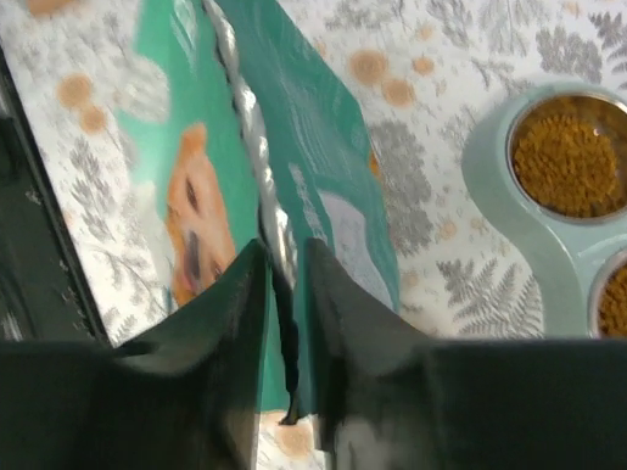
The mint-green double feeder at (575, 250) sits 359 millimetres from the gripper's fingertips.
